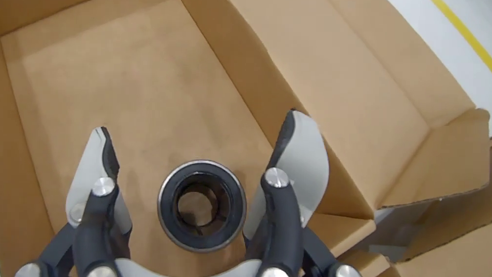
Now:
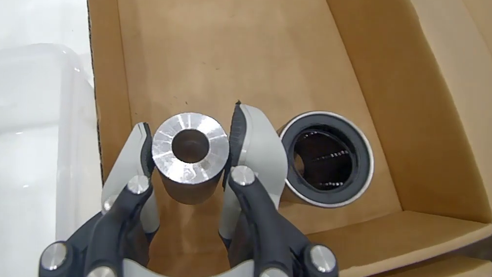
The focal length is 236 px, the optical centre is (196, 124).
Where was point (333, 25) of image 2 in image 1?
[217, 59]
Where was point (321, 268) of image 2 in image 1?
on the gripper
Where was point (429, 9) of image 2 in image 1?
[280, 35]
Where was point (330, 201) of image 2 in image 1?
[212, 241]
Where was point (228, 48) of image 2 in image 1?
[125, 103]
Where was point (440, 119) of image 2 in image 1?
hidden
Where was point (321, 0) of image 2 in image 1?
[201, 39]
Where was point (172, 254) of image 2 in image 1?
out of view
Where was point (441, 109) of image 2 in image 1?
hidden
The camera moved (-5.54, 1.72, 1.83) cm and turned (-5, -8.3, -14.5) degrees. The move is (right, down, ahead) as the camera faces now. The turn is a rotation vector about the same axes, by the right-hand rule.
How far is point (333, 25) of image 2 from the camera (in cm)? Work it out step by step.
Match in image 1: (217, 59)
Lens distortion: too large to triangulate
Estimated depth ≈ 21.3 cm
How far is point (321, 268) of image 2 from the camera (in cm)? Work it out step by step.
Match in image 1: it moves with the camera, so can't triangulate
Estimated depth ≈ 6.5 cm
